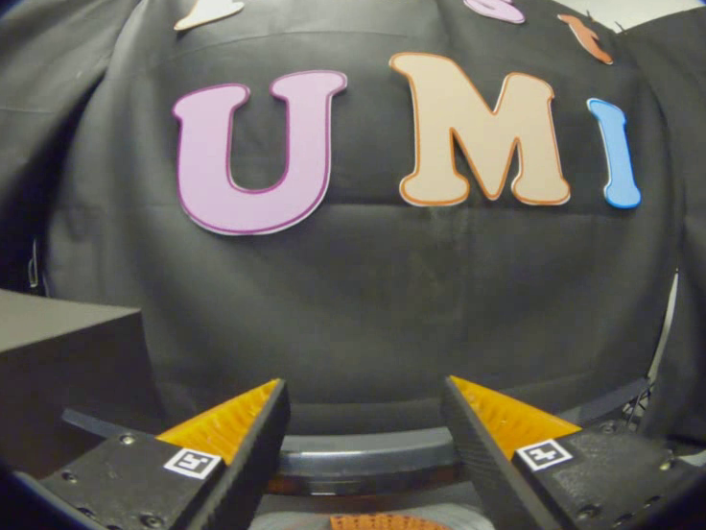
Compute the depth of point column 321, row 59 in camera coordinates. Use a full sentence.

The camera sees point column 321, row 59 at a depth of 0.422 meters.

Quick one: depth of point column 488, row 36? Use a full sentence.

Relative to the camera, point column 488, row 36 sits at a depth of 0.436 meters.

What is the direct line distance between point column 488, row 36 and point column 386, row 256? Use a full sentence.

The actual distance between point column 488, row 36 and point column 386, row 256 is close to 0.581 meters.

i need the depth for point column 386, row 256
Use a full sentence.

Point column 386, row 256 has a depth from the camera of 0.465 meters.

